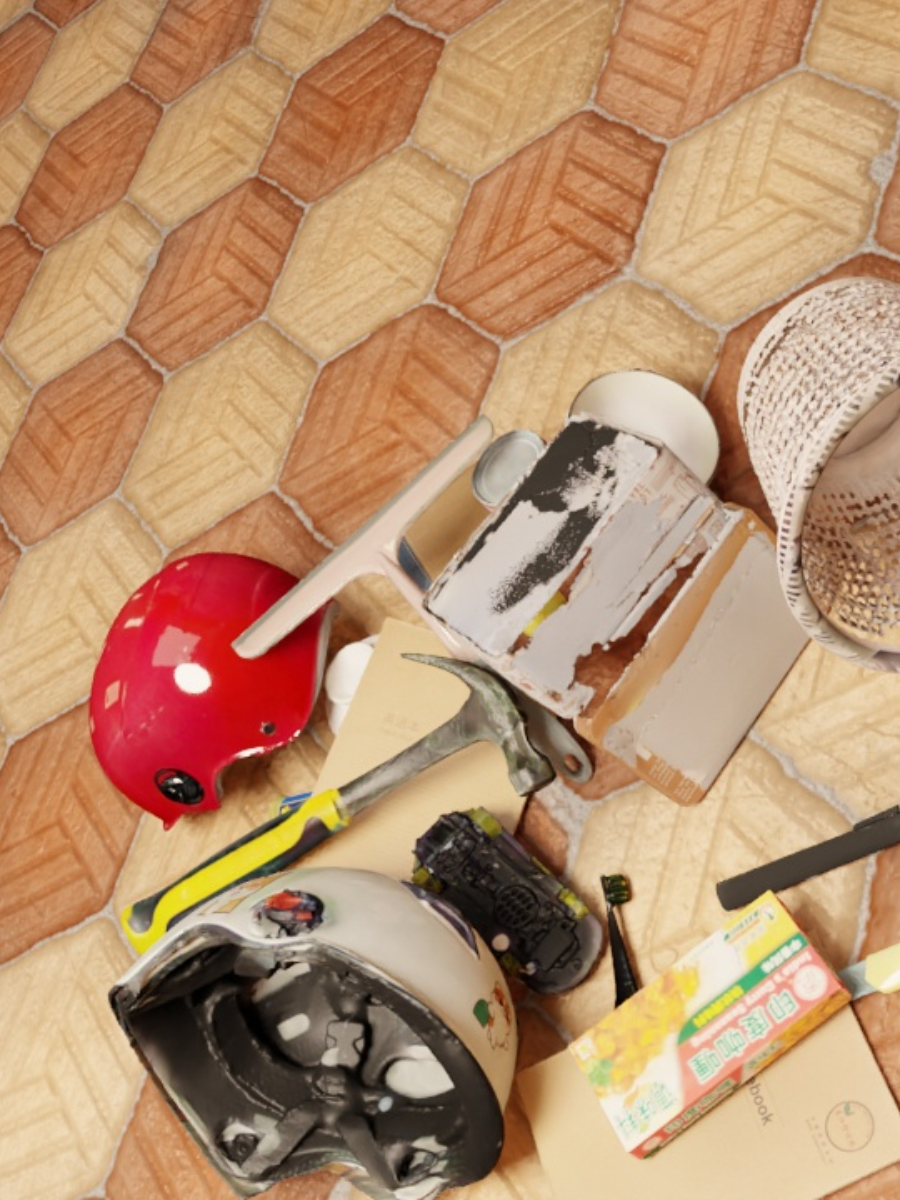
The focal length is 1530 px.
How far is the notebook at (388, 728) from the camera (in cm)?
109.7
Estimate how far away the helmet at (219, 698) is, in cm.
119.4
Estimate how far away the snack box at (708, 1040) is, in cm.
90.1
